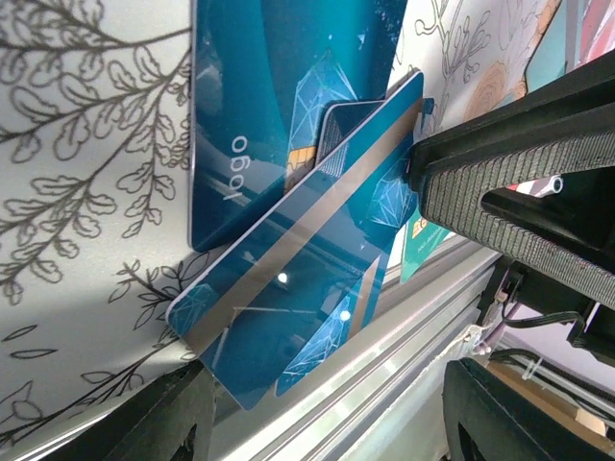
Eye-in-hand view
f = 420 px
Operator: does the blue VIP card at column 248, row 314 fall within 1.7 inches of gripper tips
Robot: Yes
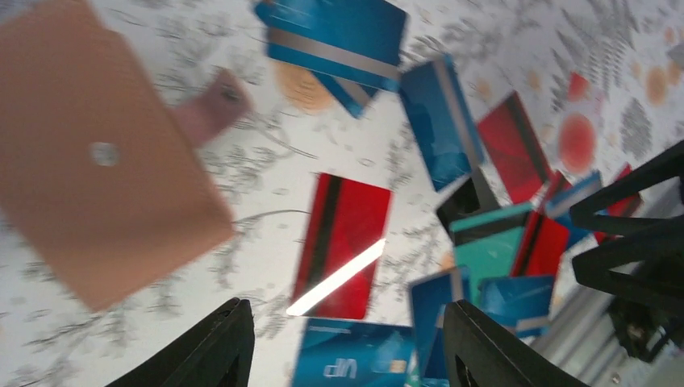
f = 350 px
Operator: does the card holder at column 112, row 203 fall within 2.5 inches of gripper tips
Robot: No
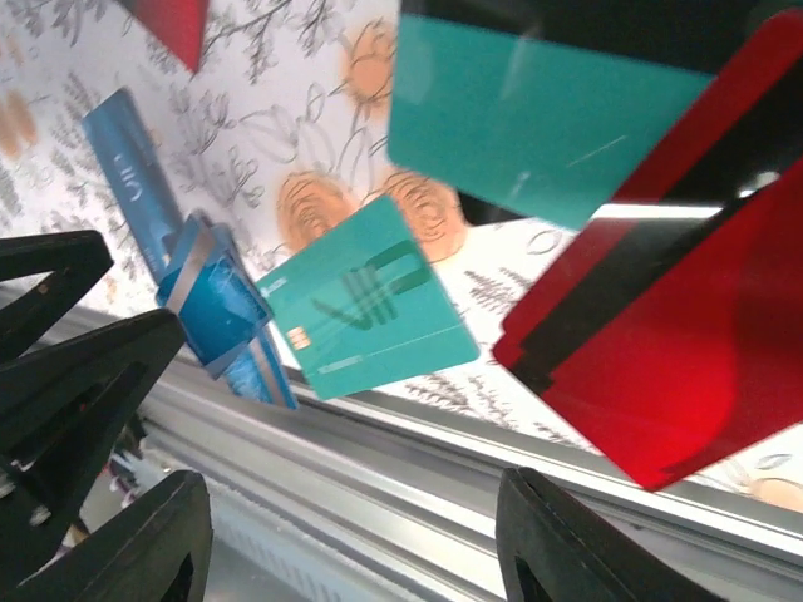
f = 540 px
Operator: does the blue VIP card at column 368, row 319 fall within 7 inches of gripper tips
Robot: Yes
